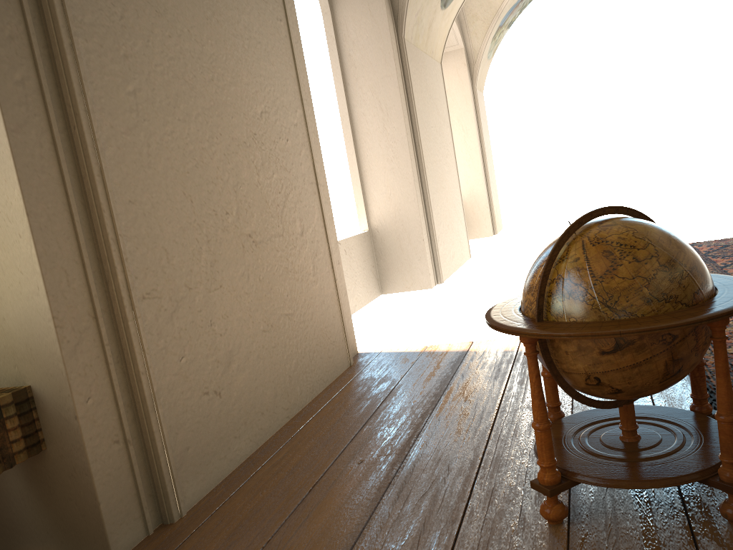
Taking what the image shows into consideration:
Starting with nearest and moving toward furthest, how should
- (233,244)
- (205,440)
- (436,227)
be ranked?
(205,440)
(233,244)
(436,227)

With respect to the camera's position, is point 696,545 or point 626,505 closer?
point 696,545

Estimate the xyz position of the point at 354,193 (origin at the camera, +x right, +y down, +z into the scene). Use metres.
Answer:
(-0.20, -1.61, 10.77)

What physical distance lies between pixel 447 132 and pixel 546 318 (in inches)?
423

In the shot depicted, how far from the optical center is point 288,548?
10.7 ft

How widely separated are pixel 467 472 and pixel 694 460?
1.27 meters

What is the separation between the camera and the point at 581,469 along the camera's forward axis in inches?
120

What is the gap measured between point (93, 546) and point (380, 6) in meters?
9.08

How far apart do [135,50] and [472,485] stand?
332 centimetres

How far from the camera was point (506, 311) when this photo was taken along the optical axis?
130 inches

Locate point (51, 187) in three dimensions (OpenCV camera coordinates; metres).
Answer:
(-1.65, -0.52, 3.31)

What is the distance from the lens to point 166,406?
383cm

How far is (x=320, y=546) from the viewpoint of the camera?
322 cm

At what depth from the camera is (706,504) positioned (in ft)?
9.81

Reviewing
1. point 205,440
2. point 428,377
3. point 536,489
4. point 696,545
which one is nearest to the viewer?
point 696,545

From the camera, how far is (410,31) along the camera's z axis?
1089cm

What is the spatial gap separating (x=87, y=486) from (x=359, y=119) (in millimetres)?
8300

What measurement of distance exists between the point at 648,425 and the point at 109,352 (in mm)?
2974

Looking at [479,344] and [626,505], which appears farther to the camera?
[479,344]

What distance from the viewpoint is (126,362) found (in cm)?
364

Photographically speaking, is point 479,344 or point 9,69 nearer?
point 9,69

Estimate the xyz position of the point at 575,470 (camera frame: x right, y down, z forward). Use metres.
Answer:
(1.00, 0.88, 3.05)

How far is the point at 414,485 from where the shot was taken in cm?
371
